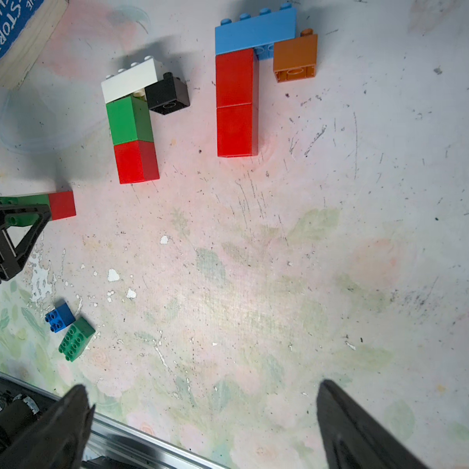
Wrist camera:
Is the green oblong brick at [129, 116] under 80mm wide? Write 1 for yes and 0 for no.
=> 1
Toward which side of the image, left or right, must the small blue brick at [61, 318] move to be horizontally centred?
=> right
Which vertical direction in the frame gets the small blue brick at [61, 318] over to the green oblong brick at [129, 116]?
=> up
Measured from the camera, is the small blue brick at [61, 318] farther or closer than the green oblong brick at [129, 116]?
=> farther
